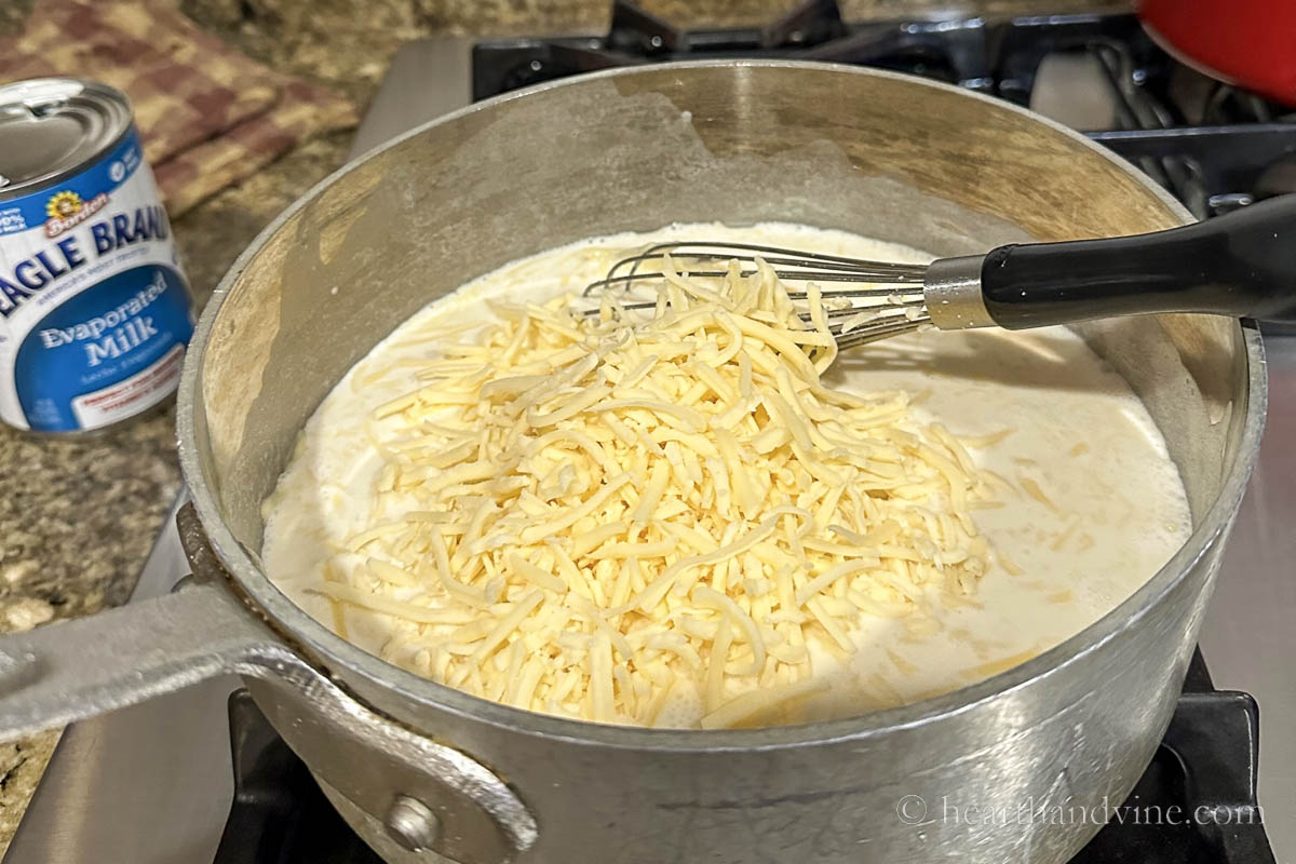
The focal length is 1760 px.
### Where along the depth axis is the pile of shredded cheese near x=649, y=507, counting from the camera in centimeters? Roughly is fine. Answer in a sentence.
It's roughly 40 cm from the lens.

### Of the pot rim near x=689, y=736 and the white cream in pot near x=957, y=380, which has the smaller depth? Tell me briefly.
Should be the pot rim.

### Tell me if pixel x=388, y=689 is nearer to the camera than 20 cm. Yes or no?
No

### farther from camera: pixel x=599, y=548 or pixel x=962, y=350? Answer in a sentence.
Pixel x=962, y=350, it's more distant.

